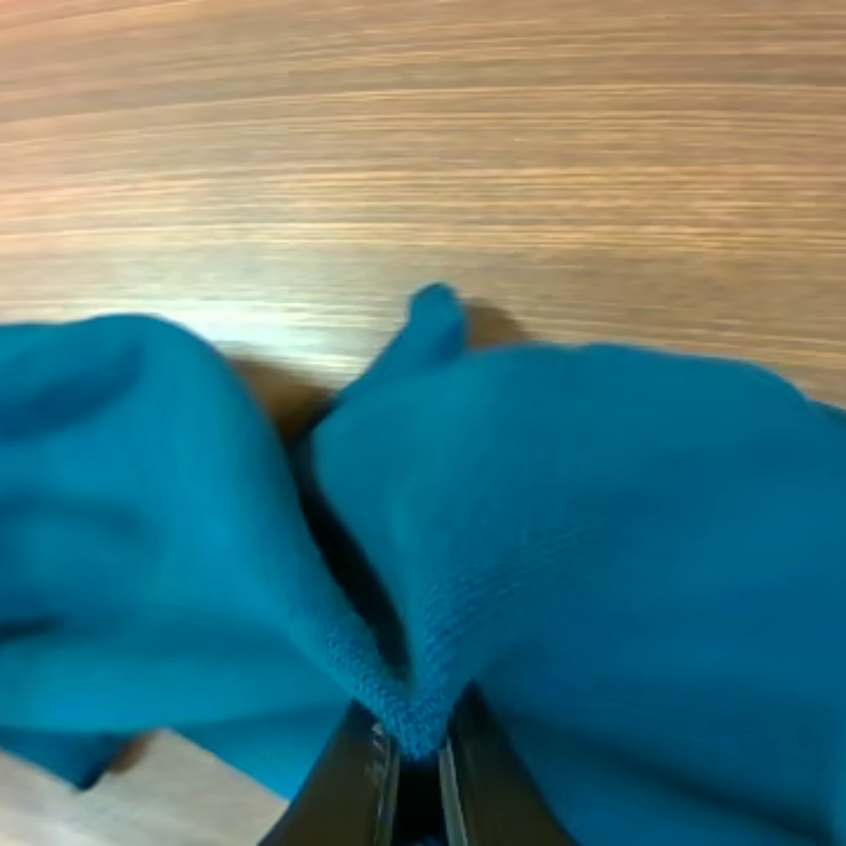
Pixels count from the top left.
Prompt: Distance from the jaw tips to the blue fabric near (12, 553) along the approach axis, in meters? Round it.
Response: 0.20 m forward.

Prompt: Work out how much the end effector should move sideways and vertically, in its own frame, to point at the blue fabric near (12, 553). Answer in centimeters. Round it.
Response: To line the gripper up with the blue fabric near (12, 553) in its own frame, it should move 18 cm to the left and 12 cm down.

